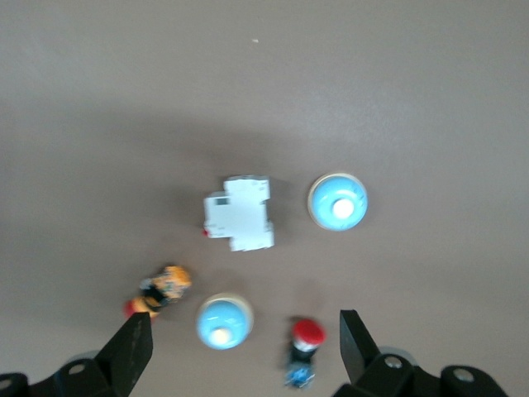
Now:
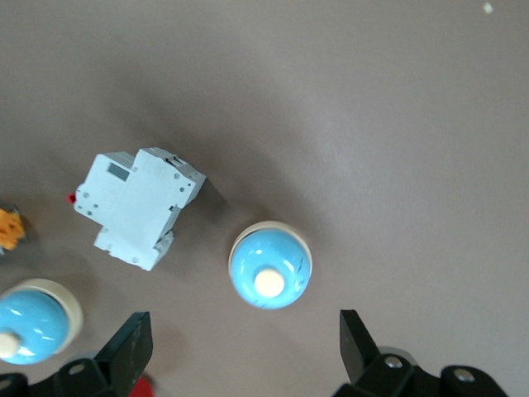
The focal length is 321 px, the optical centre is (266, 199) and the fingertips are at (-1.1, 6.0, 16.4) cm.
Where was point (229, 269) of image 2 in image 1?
[314, 219]
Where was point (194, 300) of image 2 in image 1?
[307, 253]
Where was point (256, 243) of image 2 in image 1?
[321, 193]
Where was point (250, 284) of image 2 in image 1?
[332, 217]
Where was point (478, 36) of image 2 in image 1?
out of view
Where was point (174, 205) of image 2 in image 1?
[263, 199]
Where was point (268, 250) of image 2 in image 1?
[330, 192]
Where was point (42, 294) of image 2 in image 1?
[220, 301]
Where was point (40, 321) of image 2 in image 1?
[230, 315]
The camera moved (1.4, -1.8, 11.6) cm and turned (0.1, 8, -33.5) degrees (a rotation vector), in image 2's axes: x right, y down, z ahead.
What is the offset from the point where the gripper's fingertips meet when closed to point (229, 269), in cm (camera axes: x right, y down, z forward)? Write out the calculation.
Match in image 1: (314, 219)
Lens distortion: small
Without the rotation = (314, 219) rotated by (-0.1, -8, 33.5) degrees = (252, 230)
Shift in y = 230 − 269 = -39 px
Pixels from centre = 230 − 199 = 31 px
Depth = (focal length × move down − pixels from centre × move ahead) ÷ shift = (321 × (-1.8) − 31 × 11.6) ÷ (-39) = (-577.8 − 359.6) ÷ (-39) = -937.4 ÷ (-39) = 24.0 cm
Right of the camera = (x − centre x) × depth ÷ focal length = (229 − 266) × 24.0 ÷ 321 = -2.8 cm
Down from the camera = (y − centre y) × depth ÷ focal length = (269 − 199) × 24.0 ÷ 321 = 5.2 cm
From the fingertips = (right, down, depth) − fingertips = (-2.8, 5.2, 24.0) − (-1.1, 6.0, 16.4) = (-1.7, -0.8, 7.6) cm
Between the fingers? no
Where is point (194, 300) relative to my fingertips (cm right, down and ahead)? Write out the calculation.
Match in image 1: (307, 253)
Lens distortion: small
Without the rotation = (307, 253) rotated by (-0.1, -8, 33.5) degrees = (228, 254)
Shift in y = 254 − 300 = -46 px
Pixels from centre = 254 − 199 = 55 px
Depth = (focal length × move down − pixels from centre × move ahead) ÷ shift = (321 × (-1.8) − 55 × 11.6) ÷ (-46) = (-577.8 − 638) ÷ (-46) = -1215.8 ÷ (-46) = 26.4 cm
Right of the camera = (x − centre x) × depth ÷ focal length = (194 − 266) × 26.4 ÷ 321 = -5.9 cm
Down from the camera = (y − centre y) × depth ÷ focal length = (300 − 199) × 26.4 ÷ 321 = 8.3 cm
From the fingertips = (right, down, depth) − fingertips = (-5.9, 8.3, 26.4) − (-1.1, 6.0, 16.4) = (-4.8, 2.3, 10.0) cm
Between the fingers? no
